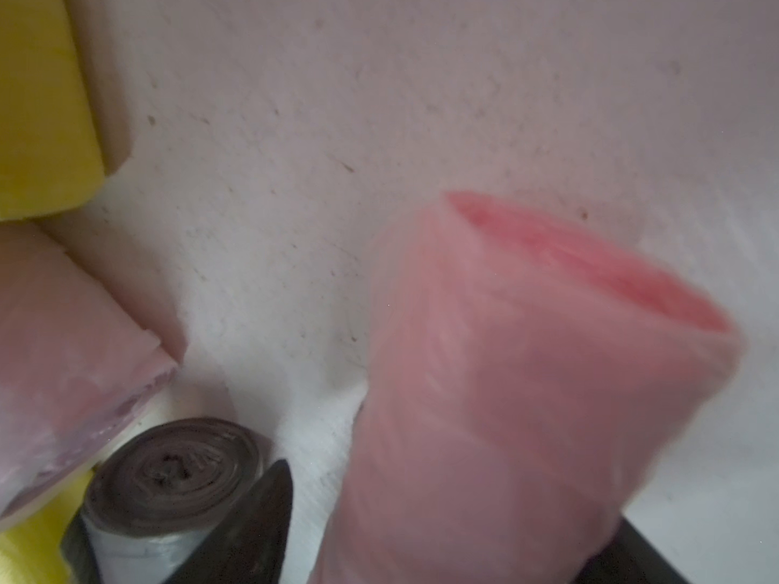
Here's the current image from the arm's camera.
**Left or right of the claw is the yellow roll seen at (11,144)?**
left

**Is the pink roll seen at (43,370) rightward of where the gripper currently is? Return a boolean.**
false

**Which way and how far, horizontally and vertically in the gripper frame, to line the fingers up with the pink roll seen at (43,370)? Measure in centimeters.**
10.0 centimeters left, 2.4 centimeters up

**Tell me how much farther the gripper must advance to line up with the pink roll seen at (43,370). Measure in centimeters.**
1.1 centimeters

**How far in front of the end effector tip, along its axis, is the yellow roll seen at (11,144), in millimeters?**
22 millimeters

